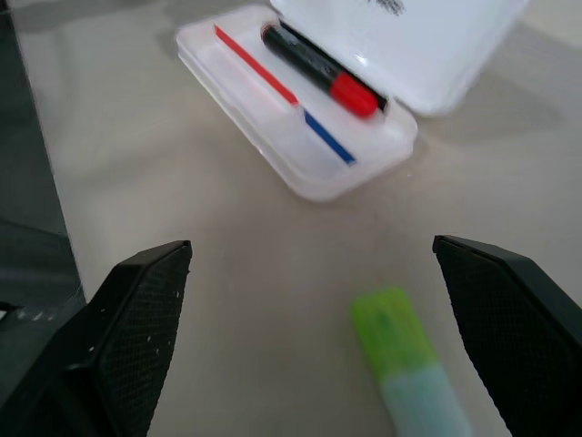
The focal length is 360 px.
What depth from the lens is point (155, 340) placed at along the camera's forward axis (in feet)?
0.243

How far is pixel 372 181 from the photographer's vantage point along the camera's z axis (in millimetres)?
210

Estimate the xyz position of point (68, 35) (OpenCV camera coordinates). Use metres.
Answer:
(-0.195, -0.163, 0.318)

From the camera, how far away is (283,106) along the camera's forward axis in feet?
0.825

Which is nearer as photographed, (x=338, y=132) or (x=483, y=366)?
(x=483, y=366)

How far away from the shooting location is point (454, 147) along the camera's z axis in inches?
8.77

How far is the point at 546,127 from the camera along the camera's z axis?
230 millimetres

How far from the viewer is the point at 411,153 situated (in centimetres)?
22.2

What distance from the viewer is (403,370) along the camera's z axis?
148 mm

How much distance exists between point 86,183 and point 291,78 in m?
0.160

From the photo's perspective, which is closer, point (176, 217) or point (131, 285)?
point (131, 285)

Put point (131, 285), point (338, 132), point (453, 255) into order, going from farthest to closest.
point (338, 132) → point (453, 255) → point (131, 285)

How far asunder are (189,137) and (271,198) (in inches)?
3.05

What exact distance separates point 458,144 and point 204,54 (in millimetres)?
205

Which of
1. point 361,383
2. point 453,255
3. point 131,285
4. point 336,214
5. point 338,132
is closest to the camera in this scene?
point 131,285

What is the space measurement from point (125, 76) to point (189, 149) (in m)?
0.106

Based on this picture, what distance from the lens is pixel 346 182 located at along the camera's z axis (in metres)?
0.200

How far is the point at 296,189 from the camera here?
0.204 metres

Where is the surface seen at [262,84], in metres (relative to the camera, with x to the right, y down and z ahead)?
(-0.018, -0.099, 0.265)

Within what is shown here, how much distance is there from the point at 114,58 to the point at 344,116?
200 millimetres

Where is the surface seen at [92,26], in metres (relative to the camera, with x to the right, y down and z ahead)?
(-0.179, -0.175, 0.326)

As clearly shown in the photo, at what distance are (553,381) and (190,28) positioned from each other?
0.309 metres
